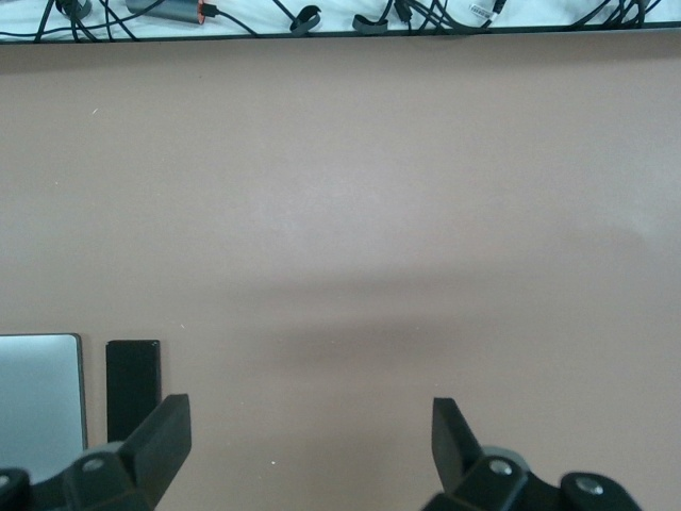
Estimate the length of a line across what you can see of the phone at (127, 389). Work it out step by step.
Real size ≈ 7.6 cm
Opposite edges: (107, 390), (161, 389)
Size in pixels = √((161 − 107)² + (390 − 389)²) = 54 px
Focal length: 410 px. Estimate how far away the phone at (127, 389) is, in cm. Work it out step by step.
Distance = focal length × real size / size in pixels = 410 × 7.6 / 54 = 57.7 cm
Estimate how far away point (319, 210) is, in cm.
56.9
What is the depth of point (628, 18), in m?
0.559
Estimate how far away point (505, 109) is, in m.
0.567
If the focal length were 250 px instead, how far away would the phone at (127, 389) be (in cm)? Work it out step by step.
Distance = focal length × real size / size in pixels = 250 × 7.6 / 54 = 35.2 cm
